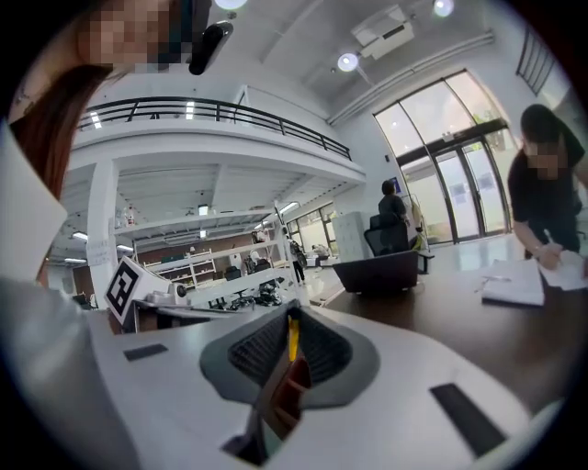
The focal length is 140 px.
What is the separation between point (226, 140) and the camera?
57.23 inches

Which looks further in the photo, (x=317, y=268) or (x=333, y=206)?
(x=317, y=268)

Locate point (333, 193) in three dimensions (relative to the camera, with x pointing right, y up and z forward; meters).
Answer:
(1.303, 1.450, 4.491)

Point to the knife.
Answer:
(292, 338)

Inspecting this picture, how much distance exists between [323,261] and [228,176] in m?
4.468

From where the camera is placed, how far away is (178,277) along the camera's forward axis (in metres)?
4.376

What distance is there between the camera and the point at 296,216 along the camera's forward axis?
568.1 centimetres

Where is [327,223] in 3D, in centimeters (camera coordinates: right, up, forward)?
(122.9, 47.7, 522.0)

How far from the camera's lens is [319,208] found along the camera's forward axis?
5.241 meters

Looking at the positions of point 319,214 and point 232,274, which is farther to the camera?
point 319,214

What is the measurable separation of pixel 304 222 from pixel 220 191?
3.851m

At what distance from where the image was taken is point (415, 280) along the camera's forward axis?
0.399 meters

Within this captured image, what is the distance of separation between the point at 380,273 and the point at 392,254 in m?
0.095

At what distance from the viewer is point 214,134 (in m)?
1.360

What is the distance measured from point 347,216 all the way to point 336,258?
185.6 cm

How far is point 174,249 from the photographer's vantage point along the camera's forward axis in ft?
14.902

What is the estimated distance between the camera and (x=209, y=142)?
133.0 cm

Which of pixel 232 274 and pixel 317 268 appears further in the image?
pixel 317 268
